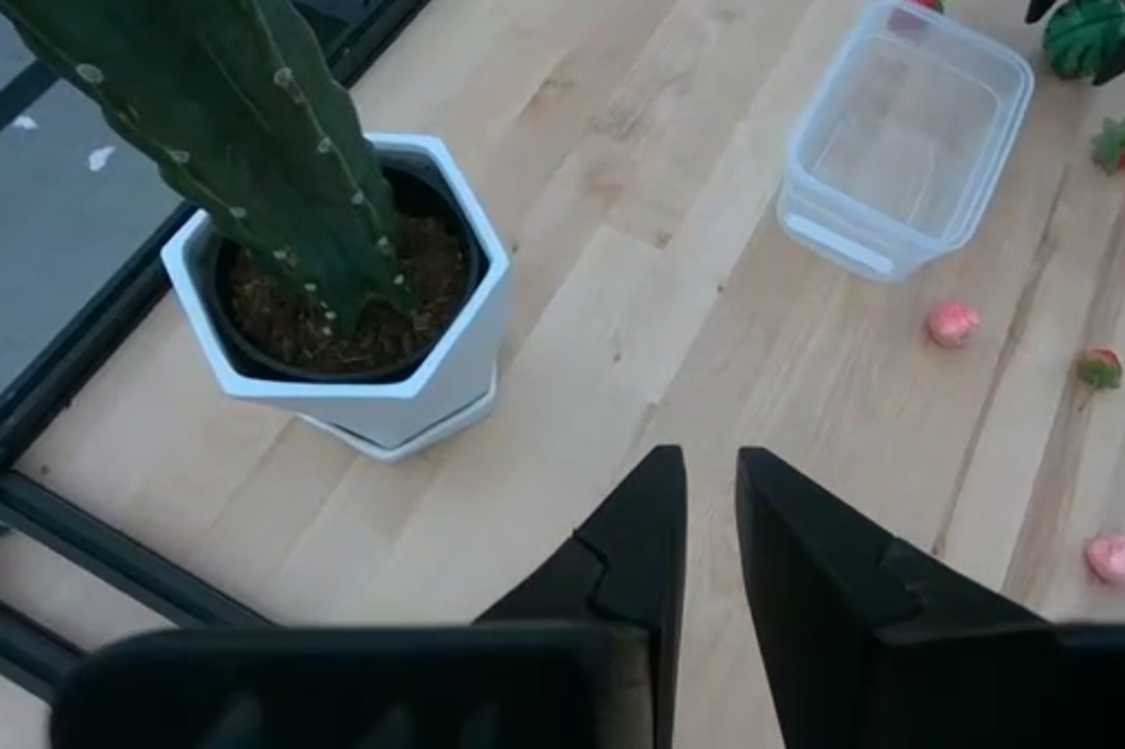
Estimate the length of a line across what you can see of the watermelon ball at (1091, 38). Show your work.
True span ≈ 5.1 cm
Edges: (1058, 10), (1110, 54)
Apparent span = √((1110 - 1058)² + (54 - 10)²) = 68 px
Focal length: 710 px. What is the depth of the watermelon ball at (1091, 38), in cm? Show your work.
Depth = focal length · true span / apparent span = 710 · 5.1 / 68 = 53.2 cm
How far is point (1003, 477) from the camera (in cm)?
44.9
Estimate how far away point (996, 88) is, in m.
0.48
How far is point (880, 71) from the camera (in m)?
0.52
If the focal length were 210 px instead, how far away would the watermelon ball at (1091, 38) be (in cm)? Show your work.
Depth = focal length · true span / apparent span = 210 · 5.1 / 68 = 15.8 cm
